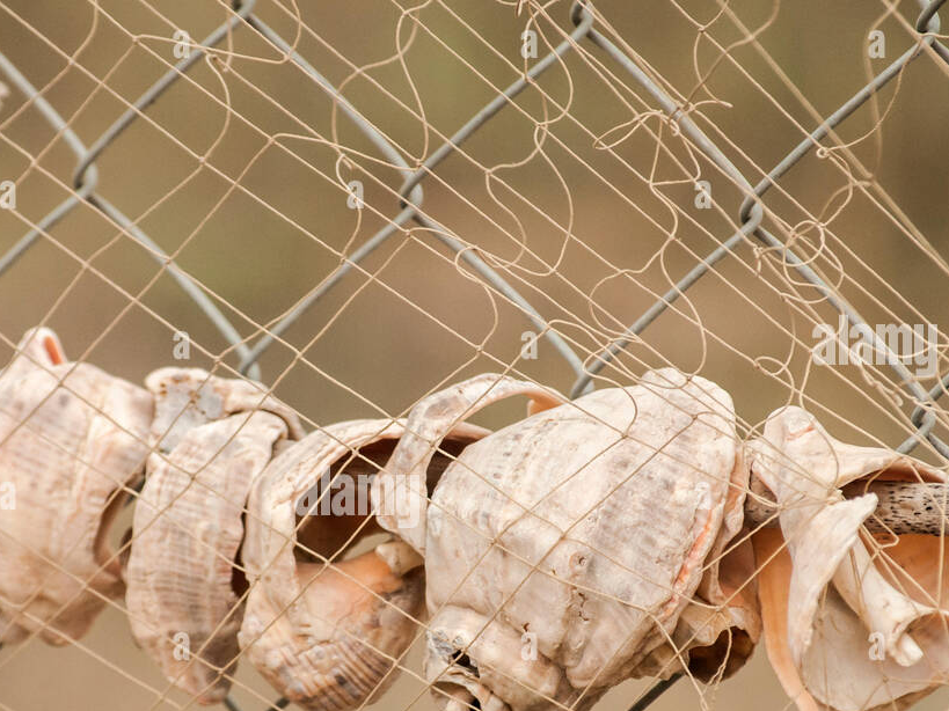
How much jaw opening does the sea shell @ (582, 550) require, in cm? -> 7.8
